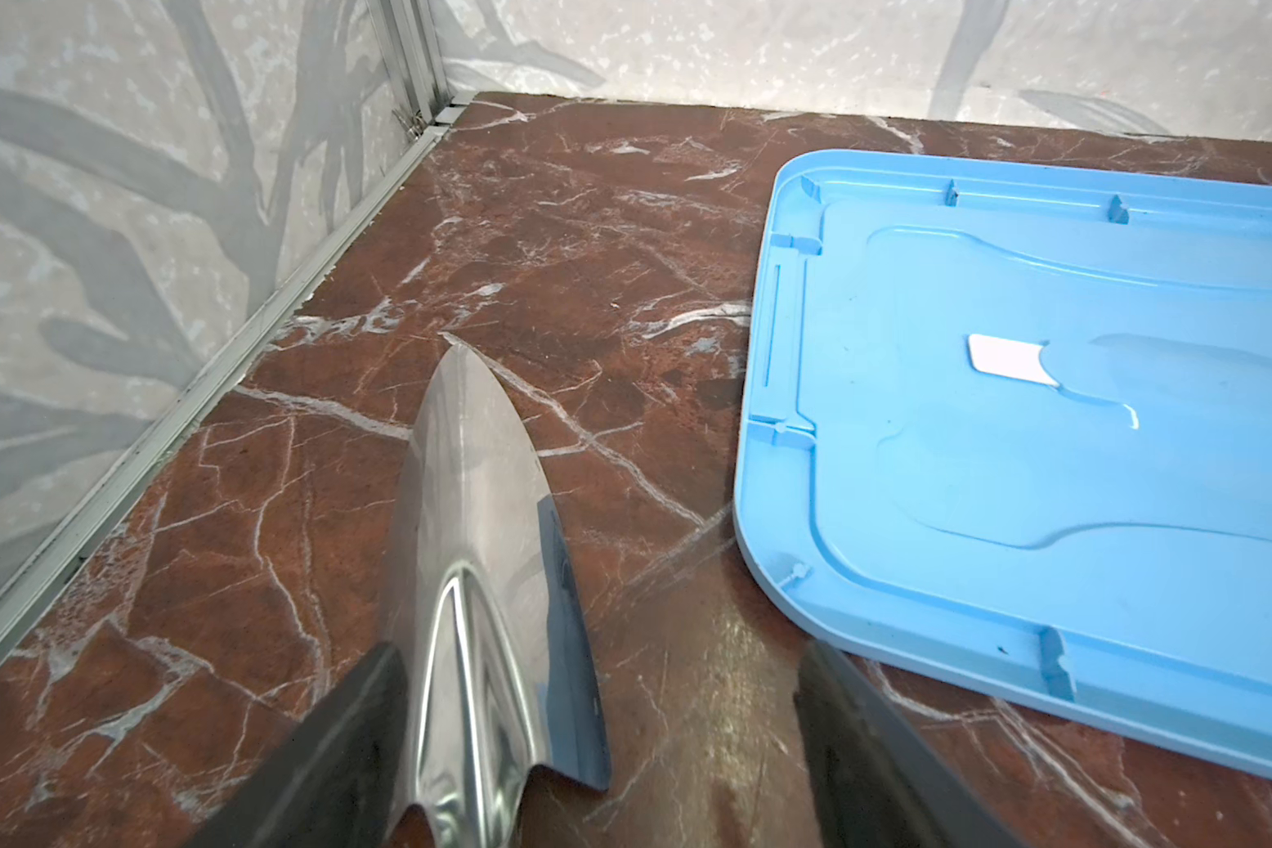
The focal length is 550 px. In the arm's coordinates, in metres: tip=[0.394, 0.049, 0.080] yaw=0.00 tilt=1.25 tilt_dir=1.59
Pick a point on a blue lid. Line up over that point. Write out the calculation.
Blue lid: pixel (1066, 452)
Where the gripper would land: (615, 769)
Error right in the picture: about 0.158 m
Error up in the picture: about 0.081 m
Picture right, in the arm's axes = (cos(yaw), sin(yaw)) = (cos(0.00), sin(0.00)) = (1.000, 0.000)
Picture up, in the arm's axes = (-sin(yaw), cos(yaw)) = (0.000, 1.000)
Move = error right * picture right + error up * picture up = 0.158 * (1.000, 0.000) + 0.081 * (0.000, 1.000) = (0.158, 0.081) m
New position = tip + move = (0.394, 0.049) + (0.158, 0.081) = (0.552, 0.130) m
Distance to move = sqrt(0.158^2 + 0.081^2) = 0.178 m
Lined up already (within 0.02 m)? 0.178 >= 0.02, so no
